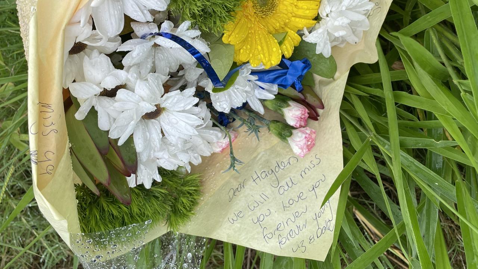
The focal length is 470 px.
farther target (the white daisy at (161, 48), the green moss-like filler flower at (143, 204)):
the green moss-like filler flower
the green moss-like filler flower at (143, 204) length estimate:
10.5 centimeters
camera range to the blue ribbon at (264, 76):
38.5 centimeters
longest extent of the white daisy at (161, 48):
6.1 centimeters
